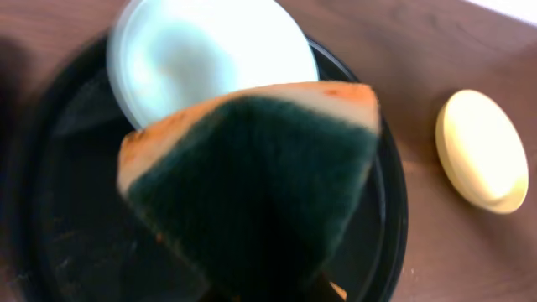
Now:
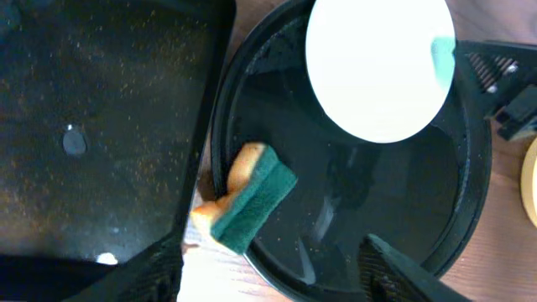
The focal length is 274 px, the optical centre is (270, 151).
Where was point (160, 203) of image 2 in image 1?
out of view
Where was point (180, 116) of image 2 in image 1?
out of view
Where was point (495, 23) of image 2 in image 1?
[356, 22]
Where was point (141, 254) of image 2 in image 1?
on the gripper
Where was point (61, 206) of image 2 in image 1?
out of view
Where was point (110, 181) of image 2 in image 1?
out of view
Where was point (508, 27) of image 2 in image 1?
[369, 22]
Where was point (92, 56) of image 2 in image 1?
out of view
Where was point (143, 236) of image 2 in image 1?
out of view
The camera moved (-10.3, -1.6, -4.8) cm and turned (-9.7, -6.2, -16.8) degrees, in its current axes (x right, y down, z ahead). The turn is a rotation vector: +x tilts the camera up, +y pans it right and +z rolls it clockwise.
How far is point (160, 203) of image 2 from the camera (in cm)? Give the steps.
Match in image 1: out of view, so can't triangulate
Depth by eye ≈ 24.5 cm
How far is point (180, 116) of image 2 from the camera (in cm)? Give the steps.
Match in image 1: out of view, so can't triangulate
Depth by eye ≈ 25.0 cm
